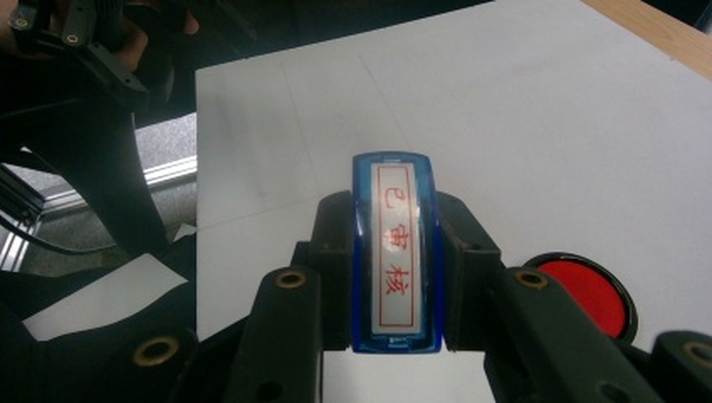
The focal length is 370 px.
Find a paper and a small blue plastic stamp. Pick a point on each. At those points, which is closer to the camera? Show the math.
Paper: at (130, 289), depth ≈ 31.9 cm
Small blue plastic stamp: at (397, 326), depth ≈ 8.2 cm
Compare the depths: 8.2 < 31.9
Closer to the camera: small blue plastic stamp
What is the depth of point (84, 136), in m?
0.35
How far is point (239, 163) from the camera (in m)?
0.35
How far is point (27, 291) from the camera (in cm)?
31.3
